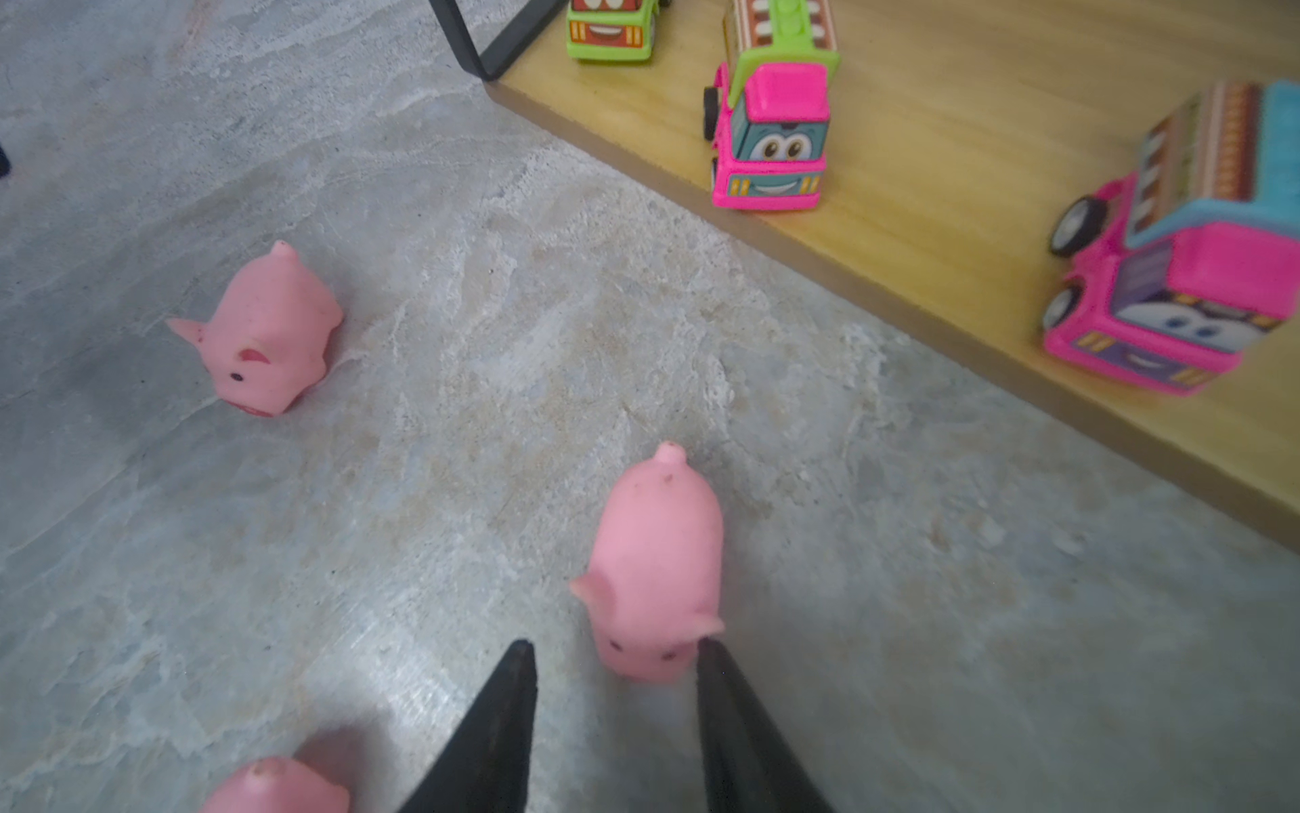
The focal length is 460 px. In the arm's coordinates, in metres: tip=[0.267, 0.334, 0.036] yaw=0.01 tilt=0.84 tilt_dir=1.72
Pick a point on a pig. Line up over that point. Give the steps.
Pig: pixel (647, 588)
Going straight down, the gripper lands at: (612, 664)
Offset right in the picture ≈ 0.008 m
Offset up in the picture ≈ 0.014 m
Picture right, in the arm's axes = (cos(yaw), sin(yaw)) = (cos(0.01), sin(0.01)) = (1.000, 0.010)
Picture up, in the arm's axes = (-sin(yaw), cos(yaw)) = (-0.010, 1.000)
Move = offset right × picture right + offset up × picture up = 0.008 × (1.000, 0.010) + 0.014 × (-0.010, 1.000) = (0.008, 0.014) m
Target = tip + move = (0.267, 0.334) + (0.008, 0.014) = (0.275, 0.348) m
Length of the move = √(0.008² + 0.014²) = 0.016 m
Lined up already (within 0.02 m)? 0.016 < 0.02, so yes
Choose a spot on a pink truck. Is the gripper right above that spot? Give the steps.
Pink truck: pixel (1139, 328)
Going straight down, the gripper lands at: (612, 664)
Offset right in the picture ≈ 0.112 m
Offset up in the picture ≈ 0.060 m
Picture right, in the arm's axes = (cos(yaw), sin(yaw)) = (cos(0.01), sin(0.01)) = (1.000, 0.010)
Picture up, in the arm's axes = (-sin(yaw), cos(yaw)) = (-0.010, 1.000)
Move = offset right × picture right + offset up × picture up = 0.112 × (1.000, 0.010) + 0.060 × (-0.010, 1.000) = (0.111, 0.061) m
Target = tip + move = (0.267, 0.334) + (0.111, 0.061) = (0.378, 0.395) m
Length of the move = √(0.111² + 0.061²) = 0.127 m
Lined up (within 0.02 m)? 0.127 ≥ 0.02, so no
